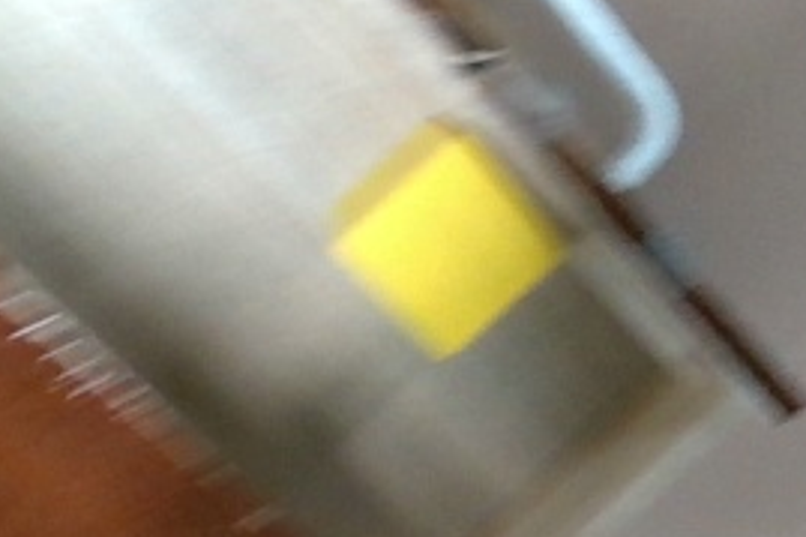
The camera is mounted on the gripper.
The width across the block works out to 5.4 centimetres.
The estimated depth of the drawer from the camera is 34.9 centimetres.
